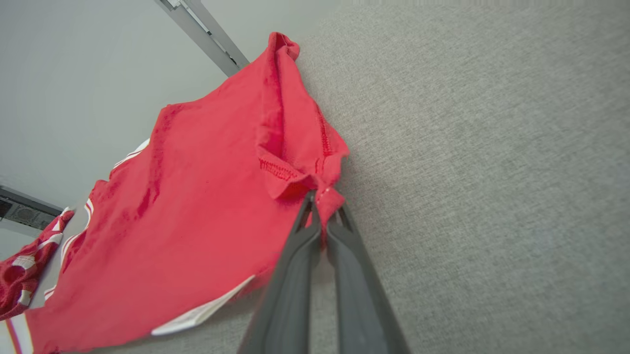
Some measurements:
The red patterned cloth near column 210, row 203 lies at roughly 8 in from the camera.
